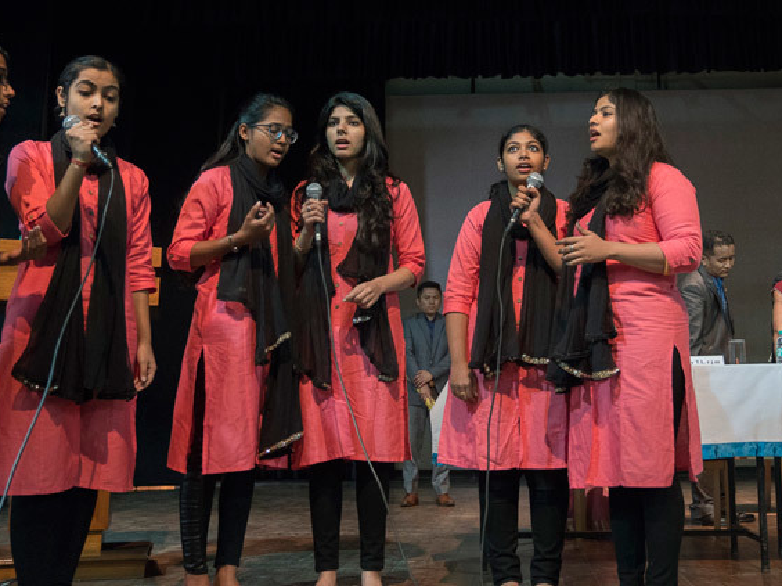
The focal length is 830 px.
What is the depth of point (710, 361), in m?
3.115
